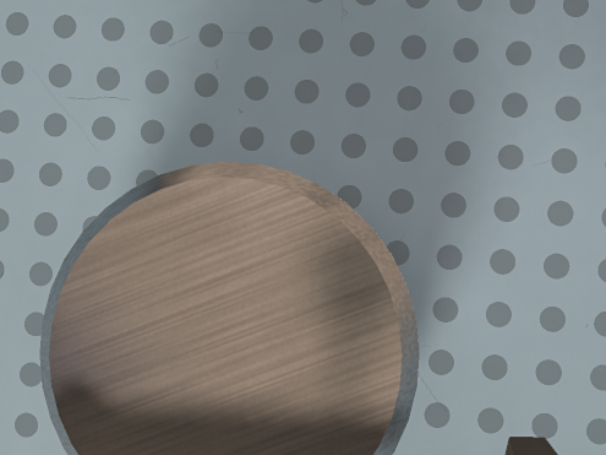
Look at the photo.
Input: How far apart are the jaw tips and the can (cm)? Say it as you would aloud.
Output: three centimetres
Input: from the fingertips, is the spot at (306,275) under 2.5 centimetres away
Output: no
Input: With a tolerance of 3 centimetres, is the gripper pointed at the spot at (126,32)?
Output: no
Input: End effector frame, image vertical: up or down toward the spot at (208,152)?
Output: up
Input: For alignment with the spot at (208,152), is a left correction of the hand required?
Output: yes
